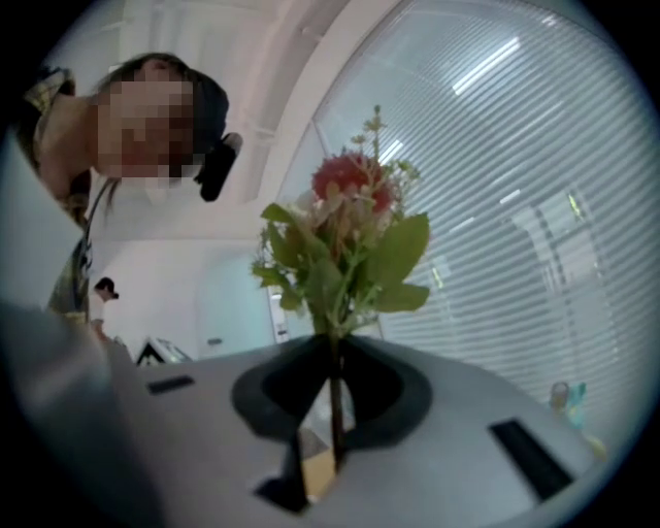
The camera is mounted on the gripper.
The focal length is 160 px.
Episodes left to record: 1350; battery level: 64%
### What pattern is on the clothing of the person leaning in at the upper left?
A plaid pattern

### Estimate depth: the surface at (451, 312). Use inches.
approx. 12.3 inches

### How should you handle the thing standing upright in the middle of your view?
Grip the stem gently, without crushing it

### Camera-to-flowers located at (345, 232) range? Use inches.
approx. 3.9 inches

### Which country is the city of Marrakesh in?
Marrakesh is in Morocco.

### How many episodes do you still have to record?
There are 1350 episodes left to record.

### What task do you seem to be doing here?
I seem to be picking up or placing a bunch of flowers by its stem.

